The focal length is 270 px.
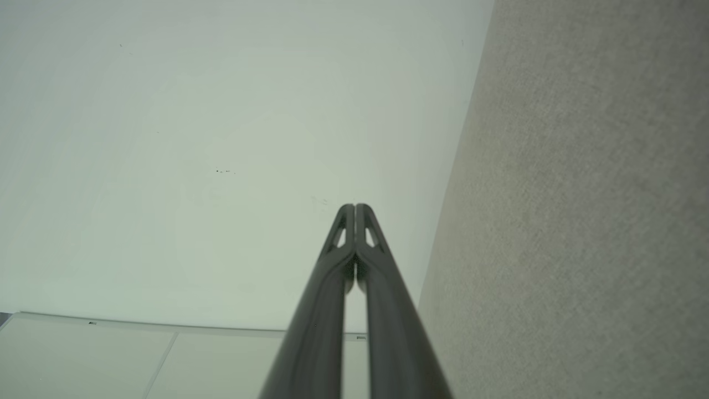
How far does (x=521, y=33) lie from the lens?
0.771 feet

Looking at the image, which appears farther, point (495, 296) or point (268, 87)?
point (268, 87)

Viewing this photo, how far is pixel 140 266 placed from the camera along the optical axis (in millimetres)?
805

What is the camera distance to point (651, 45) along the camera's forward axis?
12.3cm

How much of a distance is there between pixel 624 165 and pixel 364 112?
1.593 feet

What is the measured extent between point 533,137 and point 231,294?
91.6cm

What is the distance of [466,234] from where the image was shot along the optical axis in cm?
34.8

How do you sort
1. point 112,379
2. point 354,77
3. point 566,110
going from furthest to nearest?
point 112,379, point 354,77, point 566,110

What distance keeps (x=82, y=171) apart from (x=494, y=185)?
88.1 cm

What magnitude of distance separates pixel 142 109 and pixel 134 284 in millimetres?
590

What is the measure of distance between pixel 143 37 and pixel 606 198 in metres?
0.702

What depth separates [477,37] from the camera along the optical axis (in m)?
0.486

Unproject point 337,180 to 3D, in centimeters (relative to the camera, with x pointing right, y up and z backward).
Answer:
(-3.8, 3.8, -67.3)

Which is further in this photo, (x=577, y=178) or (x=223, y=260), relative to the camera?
(x=223, y=260)

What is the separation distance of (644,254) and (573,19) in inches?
6.03

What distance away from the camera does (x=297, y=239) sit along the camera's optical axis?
29.14 inches

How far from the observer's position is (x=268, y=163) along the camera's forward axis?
64.1 centimetres

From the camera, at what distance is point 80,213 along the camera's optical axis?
69.7 centimetres

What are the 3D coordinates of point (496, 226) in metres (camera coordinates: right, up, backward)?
(0.144, -0.031, -0.271)

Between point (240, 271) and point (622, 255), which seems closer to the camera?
point (622, 255)

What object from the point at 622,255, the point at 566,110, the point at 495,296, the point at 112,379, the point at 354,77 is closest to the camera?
the point at 622,255

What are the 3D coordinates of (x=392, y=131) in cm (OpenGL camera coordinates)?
(8.8, 14.2, -60.2)

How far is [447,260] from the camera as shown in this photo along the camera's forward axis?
0.421 metres
